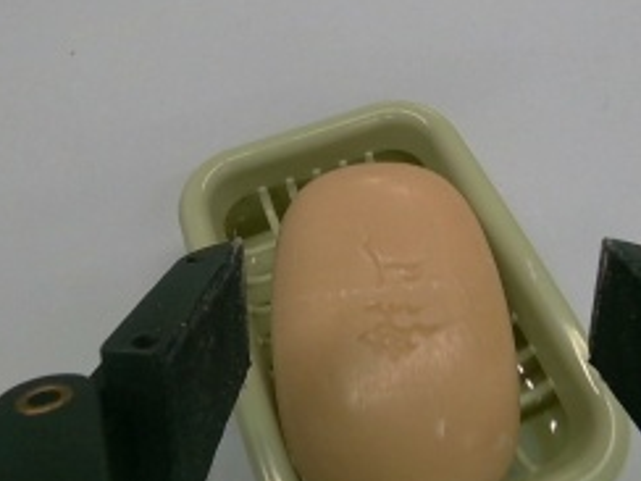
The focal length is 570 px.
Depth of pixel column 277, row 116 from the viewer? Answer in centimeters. around 21.5 cm
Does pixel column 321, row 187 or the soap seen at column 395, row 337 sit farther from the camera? pixel column 321, row 187
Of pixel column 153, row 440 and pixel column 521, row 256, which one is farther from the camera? pixel column 521, row 256
